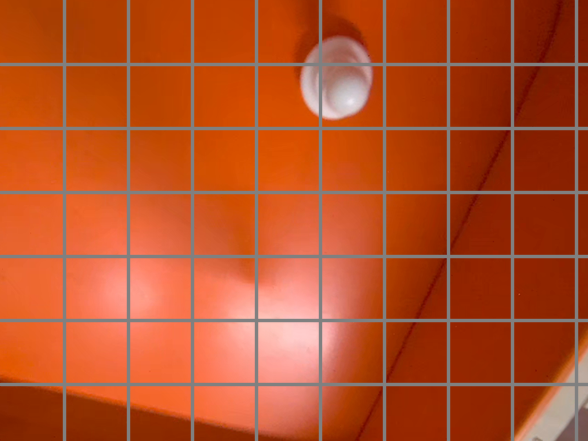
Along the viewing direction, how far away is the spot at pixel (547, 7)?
0.114 metres
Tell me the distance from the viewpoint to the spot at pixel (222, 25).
0.111 metres
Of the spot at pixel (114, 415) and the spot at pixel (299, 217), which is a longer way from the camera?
the spot at pixel (114, 415)
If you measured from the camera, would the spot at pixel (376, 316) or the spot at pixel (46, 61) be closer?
the spot at pixel (46, 61)
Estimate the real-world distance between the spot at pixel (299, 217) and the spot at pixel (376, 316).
0.038 metres
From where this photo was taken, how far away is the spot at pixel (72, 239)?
0.127 metres
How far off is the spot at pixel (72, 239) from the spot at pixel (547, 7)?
0.125 metres
